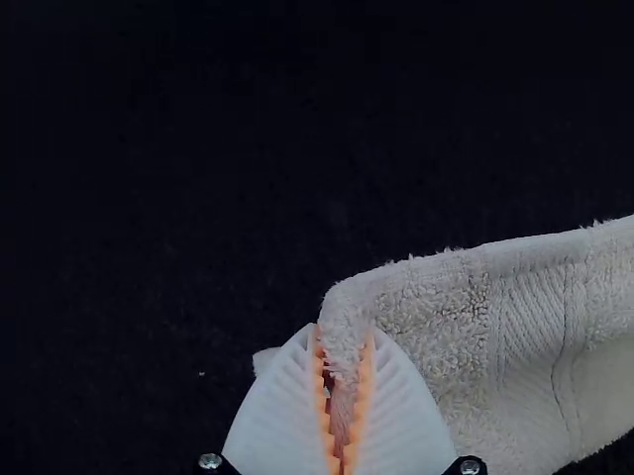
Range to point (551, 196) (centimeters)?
27.3cm
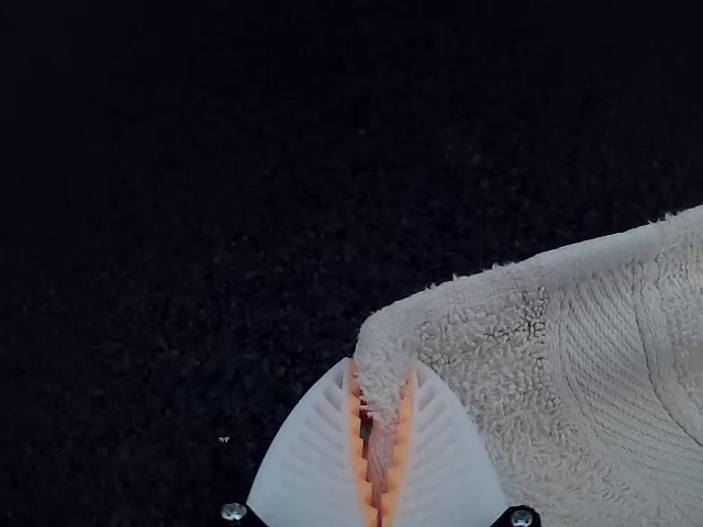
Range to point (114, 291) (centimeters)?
14.7cm
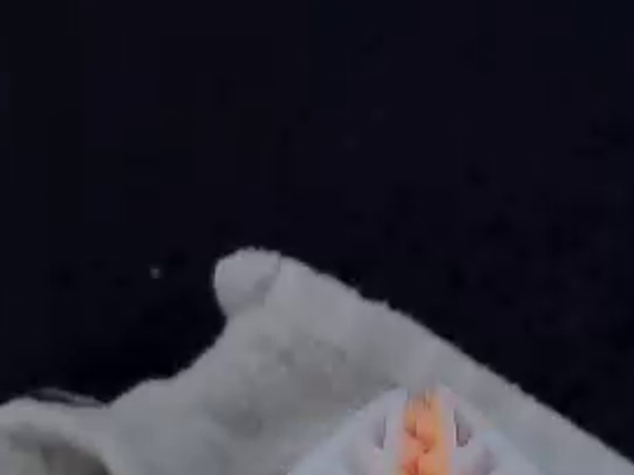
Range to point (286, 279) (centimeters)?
19.9cm
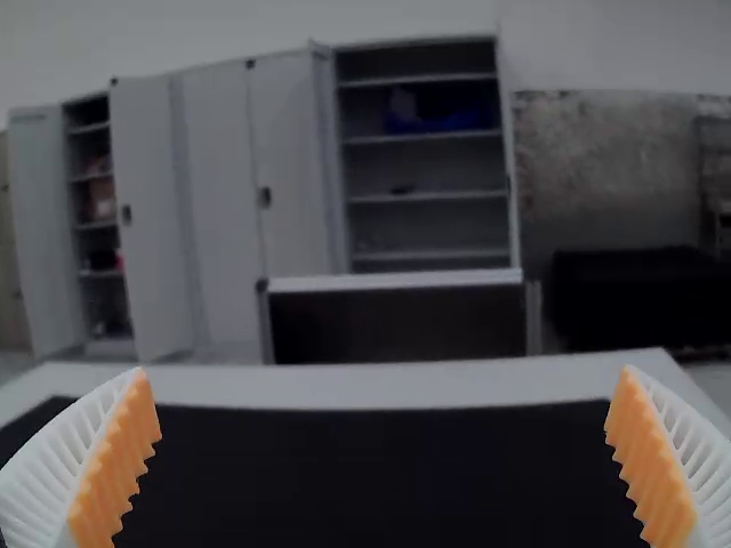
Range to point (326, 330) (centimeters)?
178.9cm
